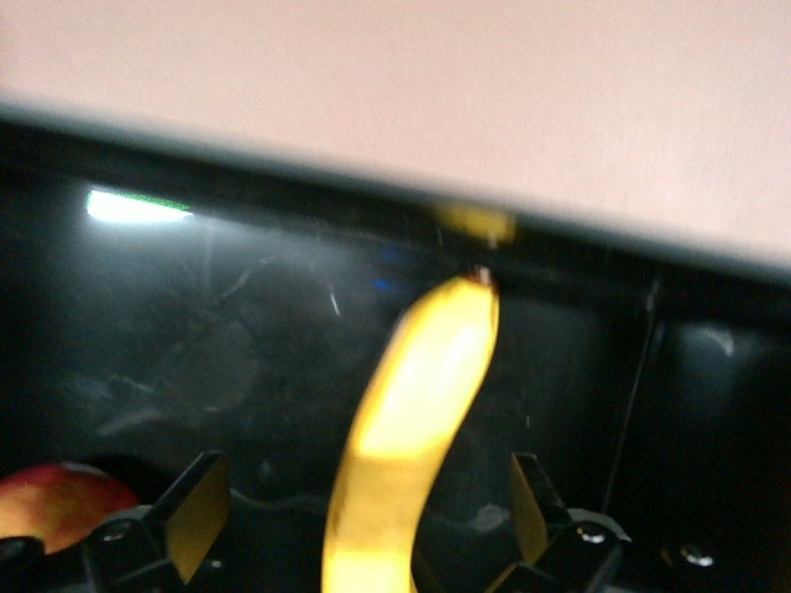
Which is closest to the pincers, the apple or the banana seen at 427,379?
1. the banana 2. the apple
1.
